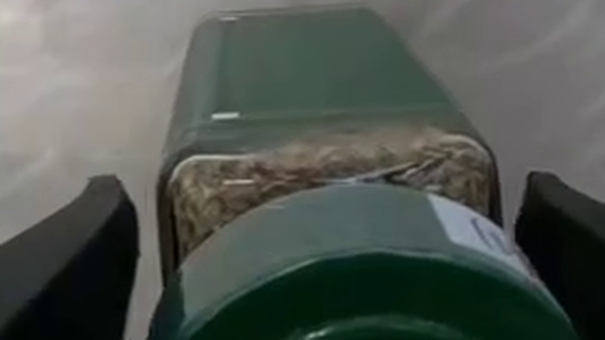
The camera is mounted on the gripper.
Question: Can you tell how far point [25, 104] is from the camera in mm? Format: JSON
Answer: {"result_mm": 165}

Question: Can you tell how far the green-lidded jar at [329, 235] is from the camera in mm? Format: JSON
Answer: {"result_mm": 66}

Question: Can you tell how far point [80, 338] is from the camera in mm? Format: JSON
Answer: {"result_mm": 80}

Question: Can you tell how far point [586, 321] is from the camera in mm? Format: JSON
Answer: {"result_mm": 90}

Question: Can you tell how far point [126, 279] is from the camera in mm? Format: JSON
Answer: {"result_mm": 96}

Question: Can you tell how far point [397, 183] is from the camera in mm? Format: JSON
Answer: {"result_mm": 81}

